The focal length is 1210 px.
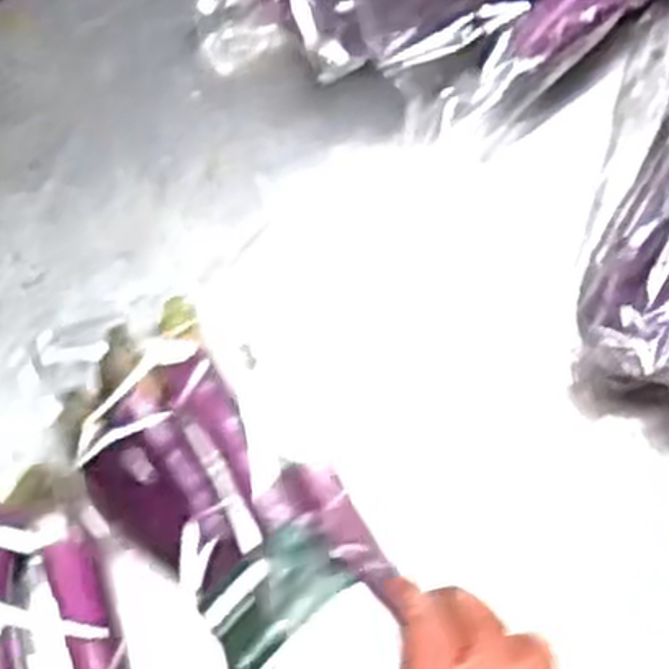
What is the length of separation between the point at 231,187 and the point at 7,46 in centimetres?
16.8

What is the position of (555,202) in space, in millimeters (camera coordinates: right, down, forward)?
(114, -69, 622)

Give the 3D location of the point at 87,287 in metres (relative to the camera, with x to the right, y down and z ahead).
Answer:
(-0.127, -0.025, 0.635)

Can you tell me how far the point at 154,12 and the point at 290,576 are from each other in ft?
1.201

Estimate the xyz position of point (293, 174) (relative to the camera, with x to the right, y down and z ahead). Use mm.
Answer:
(-22, -86, 651)

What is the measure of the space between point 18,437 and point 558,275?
0.280m

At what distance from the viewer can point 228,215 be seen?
0.641 meters

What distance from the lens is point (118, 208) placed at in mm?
650

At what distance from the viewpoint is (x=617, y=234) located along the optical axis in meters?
0.555

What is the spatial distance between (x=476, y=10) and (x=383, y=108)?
83mm

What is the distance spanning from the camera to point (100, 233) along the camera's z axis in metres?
0.646

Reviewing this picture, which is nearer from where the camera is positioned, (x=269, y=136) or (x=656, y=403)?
(x=656, y=403)

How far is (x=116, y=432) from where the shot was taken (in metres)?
0.563

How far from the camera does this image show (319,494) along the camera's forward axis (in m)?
0.554

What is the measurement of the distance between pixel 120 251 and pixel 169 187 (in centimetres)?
4.4

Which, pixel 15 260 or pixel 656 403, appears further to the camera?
pixel 15 260

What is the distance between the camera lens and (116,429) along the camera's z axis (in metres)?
0.563

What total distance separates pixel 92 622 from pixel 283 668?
10.5 centimetres

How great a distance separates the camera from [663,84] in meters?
0.631

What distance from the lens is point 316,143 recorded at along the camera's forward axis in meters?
0.659
